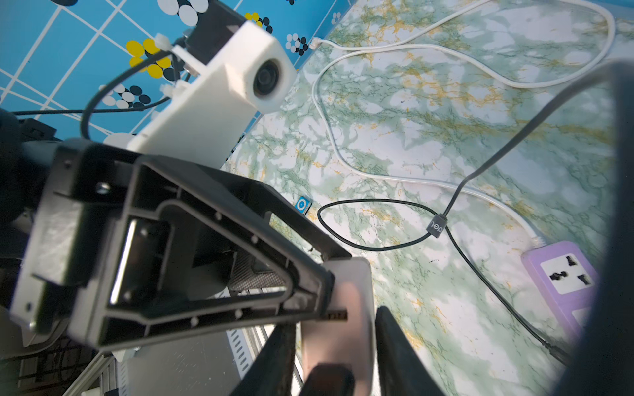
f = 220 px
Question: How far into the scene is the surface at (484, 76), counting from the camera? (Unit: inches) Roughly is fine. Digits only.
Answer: 15

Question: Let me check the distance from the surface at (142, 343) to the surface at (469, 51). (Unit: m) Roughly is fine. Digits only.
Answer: 0.55

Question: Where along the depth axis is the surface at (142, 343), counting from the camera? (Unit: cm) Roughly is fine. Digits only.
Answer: 8

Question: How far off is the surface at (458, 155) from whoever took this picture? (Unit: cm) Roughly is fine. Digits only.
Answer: 36

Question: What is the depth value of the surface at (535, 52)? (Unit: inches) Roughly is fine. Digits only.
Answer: 14

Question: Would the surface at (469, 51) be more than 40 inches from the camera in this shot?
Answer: no

